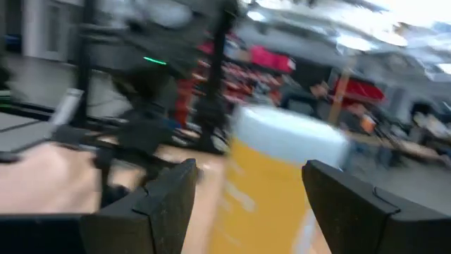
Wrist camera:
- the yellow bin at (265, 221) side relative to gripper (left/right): Right
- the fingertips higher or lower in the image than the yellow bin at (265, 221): Higher
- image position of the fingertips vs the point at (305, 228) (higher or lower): Higher
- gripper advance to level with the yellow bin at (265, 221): 6cm
